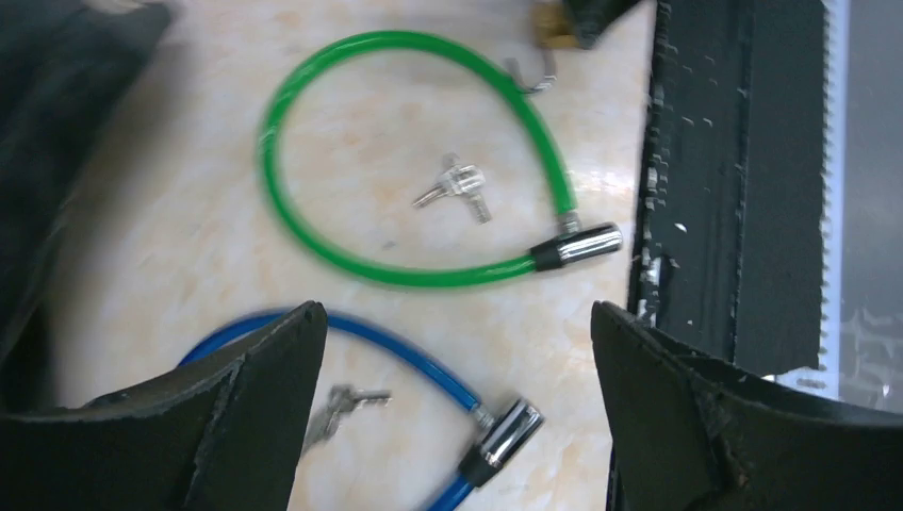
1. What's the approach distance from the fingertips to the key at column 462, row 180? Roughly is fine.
Approximately 170 millimeters.
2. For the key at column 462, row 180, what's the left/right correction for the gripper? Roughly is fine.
2 millimeters to the right.
